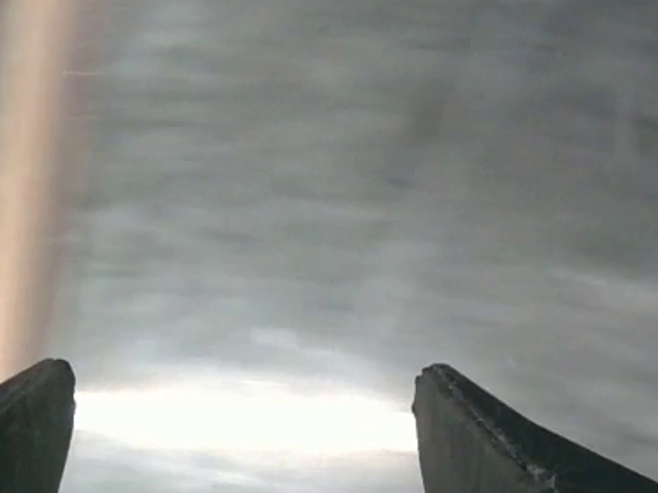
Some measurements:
Prompt: Check: the point at (502, 204) nearer than 440mm to camera? (yes/no)
Response: Yes.

Prompt: Check: the point at (158, 404) nearer than 500mm to camera? (yes/no)
Response: Yes.

Prompt: Check: the point at (195, 313) nearer than 400mm to camera? (yes/no)
Response: Yes.

Prompt: Check: the point at (158, 204) nearer than 200mm to camera? (yes/no)
Response: No.

